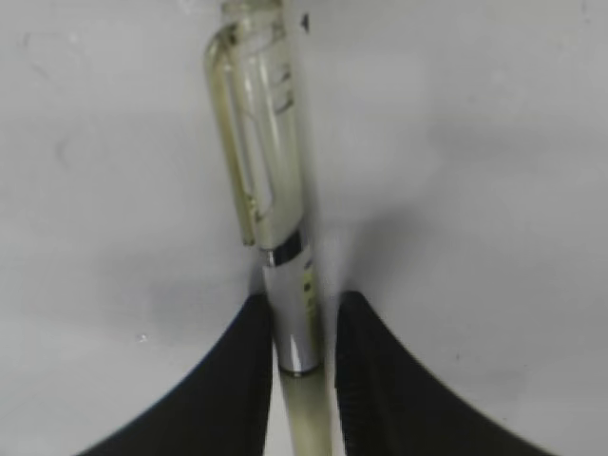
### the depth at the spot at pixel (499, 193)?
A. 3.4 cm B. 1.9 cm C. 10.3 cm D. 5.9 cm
C.

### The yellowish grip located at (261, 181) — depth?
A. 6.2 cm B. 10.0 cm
B.

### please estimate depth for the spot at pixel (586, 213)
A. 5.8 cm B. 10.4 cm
B.

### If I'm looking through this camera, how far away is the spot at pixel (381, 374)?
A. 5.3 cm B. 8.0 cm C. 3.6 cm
B.

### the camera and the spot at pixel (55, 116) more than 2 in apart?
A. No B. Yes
B.

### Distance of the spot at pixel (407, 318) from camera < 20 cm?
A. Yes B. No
A.

